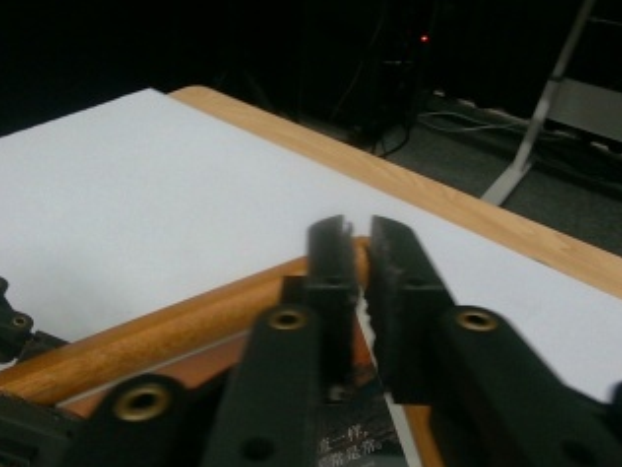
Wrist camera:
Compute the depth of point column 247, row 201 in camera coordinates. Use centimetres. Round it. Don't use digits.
forty-two centimetres
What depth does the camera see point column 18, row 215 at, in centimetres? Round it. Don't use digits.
thirty-nine centimetres
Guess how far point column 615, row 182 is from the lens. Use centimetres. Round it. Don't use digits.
one hundred sixty-one centimetres
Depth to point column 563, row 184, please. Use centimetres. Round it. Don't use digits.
one hundred sixty-four centimetres
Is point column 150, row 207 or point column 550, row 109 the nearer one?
point column 150, row 207
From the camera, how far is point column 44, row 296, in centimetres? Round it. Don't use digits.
thirty-two centimetres
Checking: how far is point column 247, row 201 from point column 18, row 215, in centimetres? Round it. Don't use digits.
twenty-one centimetres
